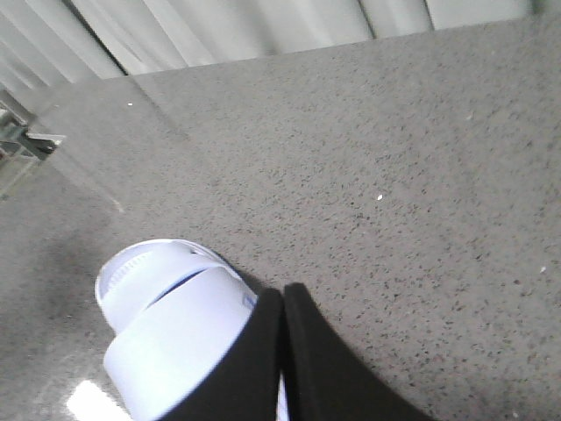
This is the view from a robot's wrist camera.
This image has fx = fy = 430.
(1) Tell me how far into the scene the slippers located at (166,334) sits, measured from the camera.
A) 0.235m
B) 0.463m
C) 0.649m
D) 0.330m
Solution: A
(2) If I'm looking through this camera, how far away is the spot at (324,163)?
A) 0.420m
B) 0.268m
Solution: A
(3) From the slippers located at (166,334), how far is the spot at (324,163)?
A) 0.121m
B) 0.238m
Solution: B
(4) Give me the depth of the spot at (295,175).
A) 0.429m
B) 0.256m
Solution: A
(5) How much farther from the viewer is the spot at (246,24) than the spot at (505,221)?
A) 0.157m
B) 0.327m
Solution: B
